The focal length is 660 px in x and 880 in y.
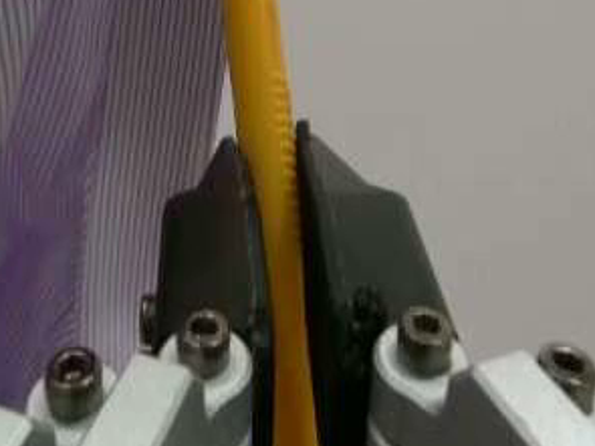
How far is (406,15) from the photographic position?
27.15 inches

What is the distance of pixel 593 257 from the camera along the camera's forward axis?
69.5 centimetres

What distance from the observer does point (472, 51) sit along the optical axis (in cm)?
69.3

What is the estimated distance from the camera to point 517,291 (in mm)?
689

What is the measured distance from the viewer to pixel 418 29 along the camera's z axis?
69.0cm

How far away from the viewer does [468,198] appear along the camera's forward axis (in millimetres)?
689

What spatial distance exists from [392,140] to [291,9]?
144 millimetres

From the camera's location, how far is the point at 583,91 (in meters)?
0.700

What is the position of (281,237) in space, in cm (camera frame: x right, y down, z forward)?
(-0.4, 0.2, 12.8)

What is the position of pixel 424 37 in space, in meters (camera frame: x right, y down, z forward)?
(0.127, -0.143, 0.690)

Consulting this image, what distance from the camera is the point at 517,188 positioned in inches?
27.25

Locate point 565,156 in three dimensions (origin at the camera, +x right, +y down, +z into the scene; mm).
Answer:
(265, -51, 696)

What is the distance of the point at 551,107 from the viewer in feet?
2.287
